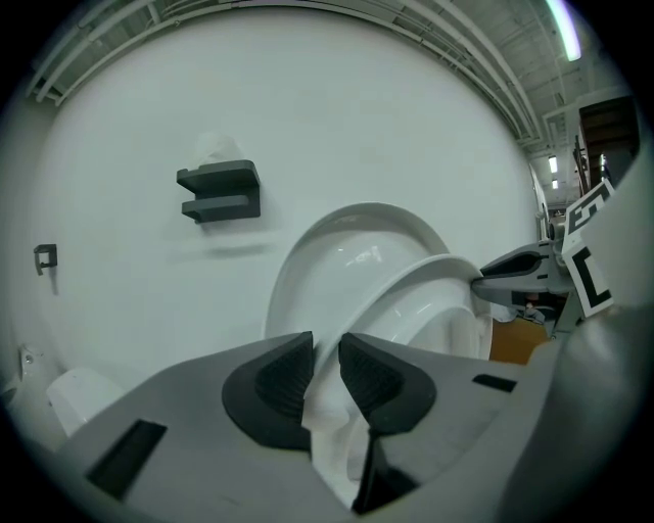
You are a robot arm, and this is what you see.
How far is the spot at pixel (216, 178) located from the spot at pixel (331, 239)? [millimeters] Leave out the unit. 279
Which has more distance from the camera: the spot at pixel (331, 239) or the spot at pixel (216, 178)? spot at pixel (216, 178)
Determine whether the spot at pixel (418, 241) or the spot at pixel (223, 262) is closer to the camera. spot at pixel (418, 241)
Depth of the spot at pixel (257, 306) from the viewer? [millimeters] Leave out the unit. 355
